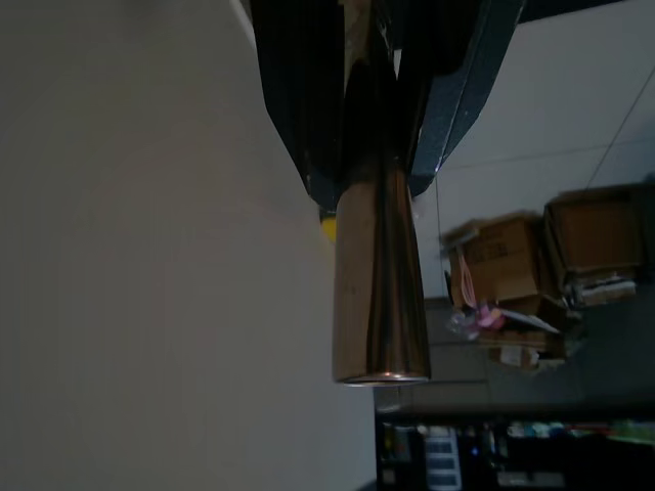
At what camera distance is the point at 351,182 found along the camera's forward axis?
77 millimetres

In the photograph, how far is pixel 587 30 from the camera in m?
0.801

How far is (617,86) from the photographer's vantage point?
0.894m

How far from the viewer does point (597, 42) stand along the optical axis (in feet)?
2.681

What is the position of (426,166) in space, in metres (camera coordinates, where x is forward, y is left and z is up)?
(0.080, -0.019, 0.017)

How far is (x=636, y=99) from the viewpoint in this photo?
923 millimetres

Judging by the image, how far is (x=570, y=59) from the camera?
33.18 inches

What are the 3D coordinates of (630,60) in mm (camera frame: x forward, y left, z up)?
(846, -633, 407)

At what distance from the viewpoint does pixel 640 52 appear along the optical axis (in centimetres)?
83.5

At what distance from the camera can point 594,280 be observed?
122.8cm

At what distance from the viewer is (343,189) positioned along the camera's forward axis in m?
0.079

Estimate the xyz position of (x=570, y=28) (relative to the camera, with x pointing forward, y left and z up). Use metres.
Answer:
(0.797, -0.477, 0.449)
